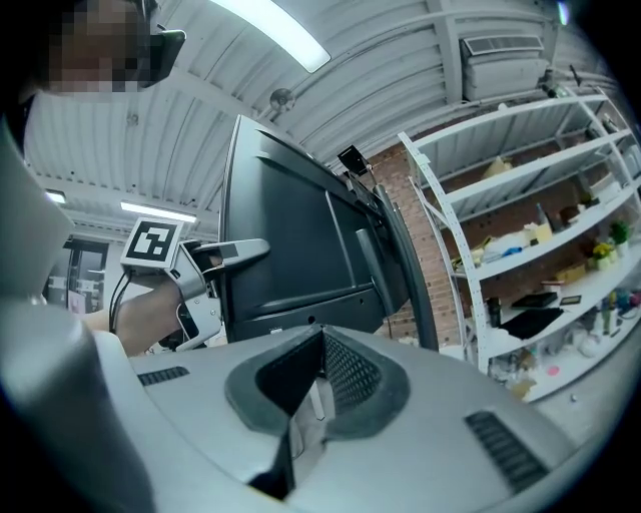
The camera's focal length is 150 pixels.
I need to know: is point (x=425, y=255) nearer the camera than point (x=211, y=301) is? No
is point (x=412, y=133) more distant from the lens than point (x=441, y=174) Yes
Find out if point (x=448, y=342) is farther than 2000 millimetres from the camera No
